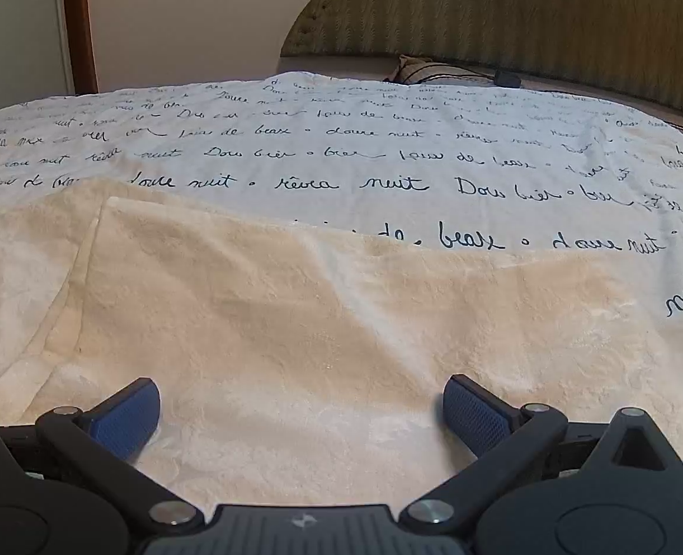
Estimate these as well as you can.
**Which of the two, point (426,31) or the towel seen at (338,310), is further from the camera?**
Comparing point (426,31) with the towel seen at (338,310), the object at greater depth is point (426,31).

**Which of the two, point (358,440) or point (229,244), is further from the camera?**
Comparing point (358,440) with point (229,244), the object at greater depth is point (229,244).

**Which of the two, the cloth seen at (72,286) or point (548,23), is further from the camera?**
Comparing the cloth seen at (72,286) with point (548,23), the object at greater depth is point (548,23).

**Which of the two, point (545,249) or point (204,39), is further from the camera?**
Comparing point (545,249) with point (204,39), the object at greater depth is point (204,39).

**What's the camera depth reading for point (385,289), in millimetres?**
Measured from the camera, point (385,289) is 174mm away.

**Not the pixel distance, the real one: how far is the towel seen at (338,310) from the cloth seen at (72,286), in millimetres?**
Measured point to point, the towel seen at (338,310) and the cloth seen at (72,286) are 114mm apart.

